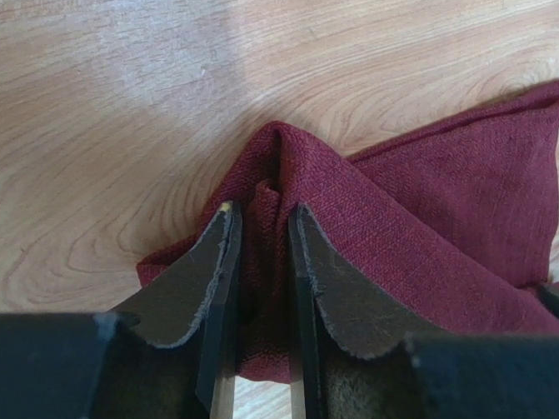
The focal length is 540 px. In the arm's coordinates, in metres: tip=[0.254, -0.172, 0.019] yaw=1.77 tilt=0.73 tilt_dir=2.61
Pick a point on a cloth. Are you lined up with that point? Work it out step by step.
Cloth: at (432, 207)
Where the gripper would land if lowered straight down: (265, 218)
Gap right in the image ≈ 0.083 m
Gap up in the image ≈ -0.024 m, ignoring height (the point only appears above the landing spot because of the viewpoint)
Image right, in the arm's axes = (cos(yaw), sin(yaw)) = (cos(1.77), sin(1.77)) = (-0.198, 0.980)
Image up, in the arm's axes = (-sin(yaw), cos(yaw)) = (-0.980, -0.198)
Move = gap right · image right + gap up · image up = 0.083 · (-0.198, 0.980) + (-0.024) · (-0.980, -0.198) = (0.007, 0.086) m
Target = tip + move = (0.254, -0.172) + (0.007, 0.086) = (0.261, -0.086) m
Length of the move = √(0.007² + 0.086²) = 0.086 m
Lined up (within 0.02 m)? 0.086 ≥ 0.02, so no
